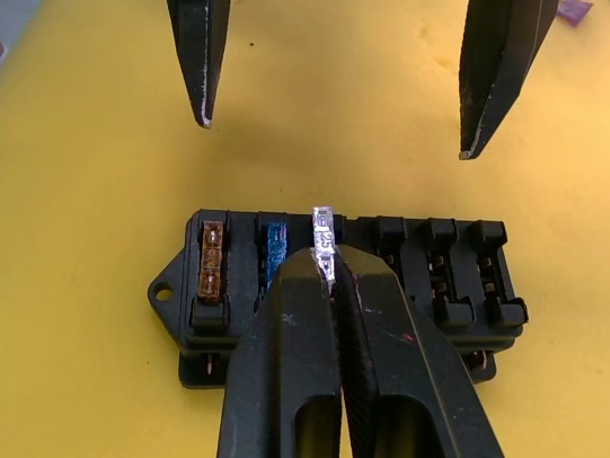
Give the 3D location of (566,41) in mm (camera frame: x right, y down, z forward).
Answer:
(129, -92, 219)

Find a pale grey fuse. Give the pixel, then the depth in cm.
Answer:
(320, 232), 10.5 cm

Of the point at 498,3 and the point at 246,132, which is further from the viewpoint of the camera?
the point at 246,132

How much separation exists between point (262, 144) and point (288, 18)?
70 mm

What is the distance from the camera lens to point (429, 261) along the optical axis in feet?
0.439

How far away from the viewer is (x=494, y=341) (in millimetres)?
129

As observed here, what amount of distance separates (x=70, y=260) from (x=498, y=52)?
0.429 feet

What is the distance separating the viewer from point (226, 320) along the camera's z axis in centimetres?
11.2

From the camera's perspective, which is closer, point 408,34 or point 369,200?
point 369,200

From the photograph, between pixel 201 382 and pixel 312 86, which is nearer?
pixel 201 382

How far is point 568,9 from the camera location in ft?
0.753

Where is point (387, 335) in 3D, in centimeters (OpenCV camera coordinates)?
(1.2, 1.6, 6.6)

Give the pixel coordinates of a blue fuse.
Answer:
(275, 254)

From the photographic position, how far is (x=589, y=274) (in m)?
0.159

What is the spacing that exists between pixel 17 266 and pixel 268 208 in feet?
0.255

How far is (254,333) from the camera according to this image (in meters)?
0.069

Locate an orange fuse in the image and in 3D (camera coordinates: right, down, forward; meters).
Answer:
[211, 271], at (-0.024, 0.011, 0.113)

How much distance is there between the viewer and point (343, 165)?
16.2 centimetres

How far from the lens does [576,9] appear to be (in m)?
0.230

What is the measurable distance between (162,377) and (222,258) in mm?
36
